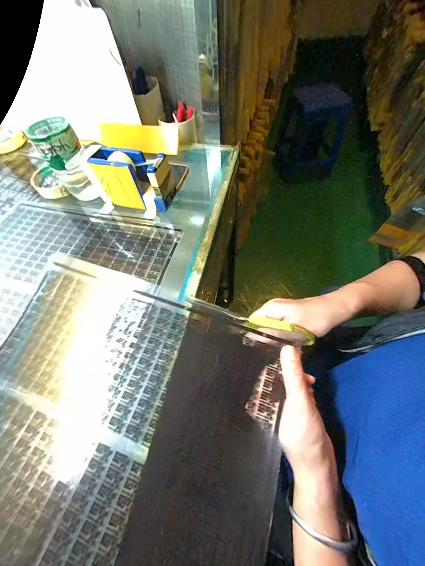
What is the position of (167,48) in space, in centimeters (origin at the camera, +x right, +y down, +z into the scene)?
(-9.4, -48.9, 43.3)

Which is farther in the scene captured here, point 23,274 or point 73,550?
point 23,274

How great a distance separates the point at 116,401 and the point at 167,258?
0.19m

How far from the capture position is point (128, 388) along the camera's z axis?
0.760 feet

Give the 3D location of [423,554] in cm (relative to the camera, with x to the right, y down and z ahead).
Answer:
(18.2, 23.4, 17.9)

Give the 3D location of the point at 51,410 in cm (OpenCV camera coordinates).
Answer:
(-17.5, 13.9, 22.6)

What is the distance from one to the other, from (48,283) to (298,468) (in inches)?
14.06

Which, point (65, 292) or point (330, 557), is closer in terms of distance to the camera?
point (330, 557)

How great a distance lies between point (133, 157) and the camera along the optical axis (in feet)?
1.07

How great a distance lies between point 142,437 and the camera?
0.21 metres

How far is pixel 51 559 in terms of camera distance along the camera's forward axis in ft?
0.56

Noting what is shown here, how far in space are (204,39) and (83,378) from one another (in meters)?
0.54

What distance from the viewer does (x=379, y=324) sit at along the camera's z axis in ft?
0.80

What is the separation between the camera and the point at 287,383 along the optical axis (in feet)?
0.71

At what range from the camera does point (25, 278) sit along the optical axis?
317mm

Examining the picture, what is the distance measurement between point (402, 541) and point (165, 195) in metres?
0.47

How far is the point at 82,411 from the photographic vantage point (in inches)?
8.82

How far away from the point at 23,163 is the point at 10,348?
21.68 inches

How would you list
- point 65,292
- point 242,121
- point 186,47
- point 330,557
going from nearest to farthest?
point 330,557, point 65,292, point 186,47, point 242,121

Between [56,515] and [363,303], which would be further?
[363,303]

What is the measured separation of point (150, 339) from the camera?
0.25 metres

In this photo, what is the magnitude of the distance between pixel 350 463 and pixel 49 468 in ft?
1.00

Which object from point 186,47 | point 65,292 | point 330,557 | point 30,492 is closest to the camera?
point 330,557
